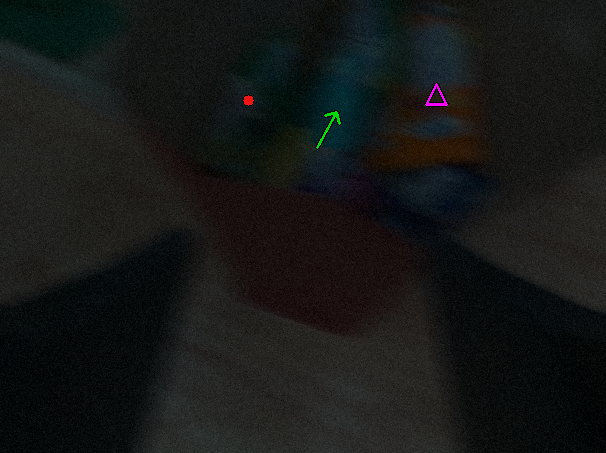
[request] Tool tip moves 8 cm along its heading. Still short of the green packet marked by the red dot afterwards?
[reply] yes
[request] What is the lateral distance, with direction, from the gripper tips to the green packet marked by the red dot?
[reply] left: 5.2 cm
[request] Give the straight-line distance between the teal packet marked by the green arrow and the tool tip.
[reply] 20.4 cm
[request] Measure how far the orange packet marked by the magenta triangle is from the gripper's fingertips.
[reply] 27.5 cm
